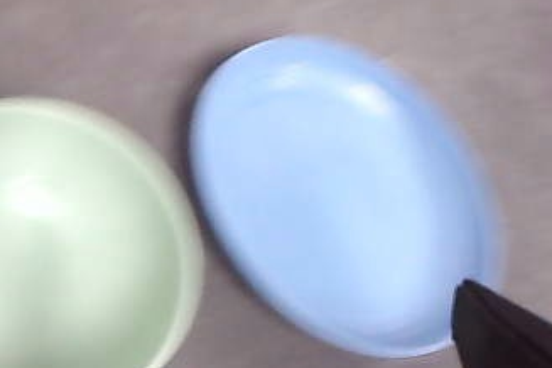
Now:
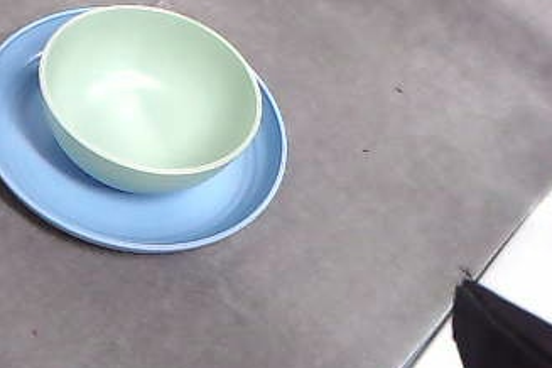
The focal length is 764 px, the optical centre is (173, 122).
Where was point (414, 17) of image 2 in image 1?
out of view
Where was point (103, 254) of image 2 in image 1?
[273, 317]
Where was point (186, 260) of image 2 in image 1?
[351, 356]
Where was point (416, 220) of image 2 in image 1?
out of view
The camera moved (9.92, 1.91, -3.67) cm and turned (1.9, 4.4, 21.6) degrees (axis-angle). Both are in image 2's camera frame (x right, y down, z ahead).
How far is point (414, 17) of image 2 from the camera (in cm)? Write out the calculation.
Match in image 1: out of view, so can't triangulate
Estimated depth ~ 67.3 cm
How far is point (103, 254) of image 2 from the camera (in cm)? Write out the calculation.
Match in image 1: (273, 317)
Lens distortion: small
With the camera's turn undone = (273, 317) rotated by (-1.9, -4.4, -21.6) degrees = (285, 302)
Parallax in x = 285 - 103 = 182 px
Pixels from centre = 285 - 173 = 112 px
Depth = (focal length * move right - pixels from centre * move ahead) / parallax = (764 * 9.92 - 112 * (-3.67)) / 182 = (7578.88 - (-411.04)) / 182 = 7989.92 / 182 = 43.9 cm
